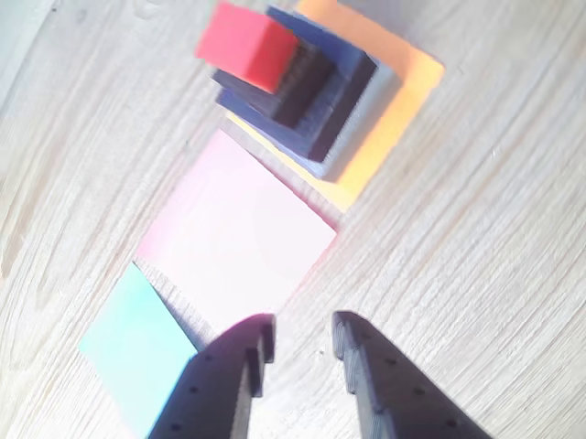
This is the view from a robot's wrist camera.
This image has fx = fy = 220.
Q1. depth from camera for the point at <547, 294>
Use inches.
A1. 7.1 in

